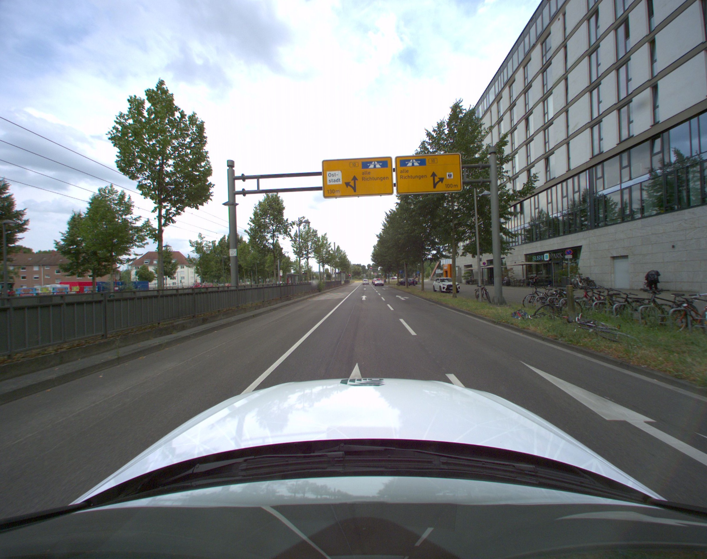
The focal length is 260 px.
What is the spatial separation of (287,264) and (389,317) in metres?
50.8

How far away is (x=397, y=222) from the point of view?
25201mm

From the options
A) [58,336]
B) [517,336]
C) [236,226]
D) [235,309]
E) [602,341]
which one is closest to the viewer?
[58,336]

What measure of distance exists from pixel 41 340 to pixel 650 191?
29348mm

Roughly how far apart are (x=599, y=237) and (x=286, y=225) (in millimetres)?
24397

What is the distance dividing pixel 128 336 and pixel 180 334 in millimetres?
1160

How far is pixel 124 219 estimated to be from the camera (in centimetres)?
1804

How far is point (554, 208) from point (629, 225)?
27.2 feet

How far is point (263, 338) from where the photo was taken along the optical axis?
6.98 meters

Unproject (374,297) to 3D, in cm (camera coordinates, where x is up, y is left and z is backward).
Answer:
(-162, -133, -2184)

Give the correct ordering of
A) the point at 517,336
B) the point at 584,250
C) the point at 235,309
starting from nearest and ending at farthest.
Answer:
1. the point at 517,336
2. the point at 235,309
3. the point at 584,250

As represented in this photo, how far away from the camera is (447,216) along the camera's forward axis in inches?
696

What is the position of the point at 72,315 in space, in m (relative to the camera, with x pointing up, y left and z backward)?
(-0.70, 5.31, -4.92)

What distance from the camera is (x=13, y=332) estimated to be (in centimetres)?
409

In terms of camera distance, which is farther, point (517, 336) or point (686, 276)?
point (686, 276)

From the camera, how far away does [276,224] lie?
1743 cm

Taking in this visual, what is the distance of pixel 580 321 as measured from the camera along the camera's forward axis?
252 inches

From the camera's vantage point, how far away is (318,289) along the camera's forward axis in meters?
29.7

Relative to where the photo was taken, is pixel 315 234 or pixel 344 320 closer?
pixel 344 320

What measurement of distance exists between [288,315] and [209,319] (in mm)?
3404

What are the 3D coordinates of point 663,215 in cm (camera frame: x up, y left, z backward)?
(386, -1913, -1658)

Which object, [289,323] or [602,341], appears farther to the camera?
[289,323]

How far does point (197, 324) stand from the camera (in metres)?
8.29
